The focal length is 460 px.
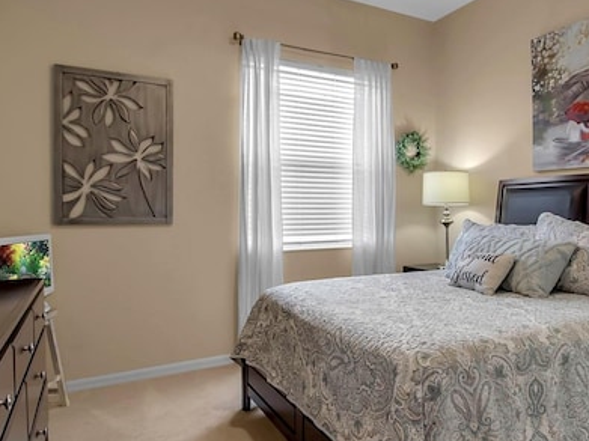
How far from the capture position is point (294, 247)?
12.8ft

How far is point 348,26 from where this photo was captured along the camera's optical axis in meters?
4.06

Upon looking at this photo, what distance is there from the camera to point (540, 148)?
334cm

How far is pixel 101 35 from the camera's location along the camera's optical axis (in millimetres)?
3314

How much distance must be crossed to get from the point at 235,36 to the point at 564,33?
246 centimetres

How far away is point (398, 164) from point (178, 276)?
2211mm

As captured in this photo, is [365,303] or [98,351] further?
[98,351]

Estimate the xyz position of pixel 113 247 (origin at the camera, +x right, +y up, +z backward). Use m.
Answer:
(-1.24, -0.19, -3.36)

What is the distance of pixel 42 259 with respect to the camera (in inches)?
122

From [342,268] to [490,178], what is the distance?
5.01 feet

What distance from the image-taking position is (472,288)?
2.45 metres

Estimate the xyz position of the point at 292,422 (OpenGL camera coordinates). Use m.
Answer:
(0.00, -0.94, -2.14)

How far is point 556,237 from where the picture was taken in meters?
2.61

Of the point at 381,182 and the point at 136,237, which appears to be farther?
the point at 381,182

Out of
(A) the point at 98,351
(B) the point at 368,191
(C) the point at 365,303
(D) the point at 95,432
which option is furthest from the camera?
(B) the point at 368,191

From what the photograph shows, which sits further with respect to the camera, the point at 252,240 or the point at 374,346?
the point at 252,240

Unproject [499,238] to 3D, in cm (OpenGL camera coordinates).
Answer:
(128, -11, -272)

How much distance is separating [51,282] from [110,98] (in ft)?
4.19

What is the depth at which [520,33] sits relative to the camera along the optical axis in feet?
11.6

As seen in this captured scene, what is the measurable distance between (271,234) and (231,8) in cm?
179

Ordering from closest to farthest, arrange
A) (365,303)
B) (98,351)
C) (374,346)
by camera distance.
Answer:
(374,346) < (365,303) < (98,351)

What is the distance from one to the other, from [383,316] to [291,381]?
1.86 ft

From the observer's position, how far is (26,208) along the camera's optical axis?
3167mm
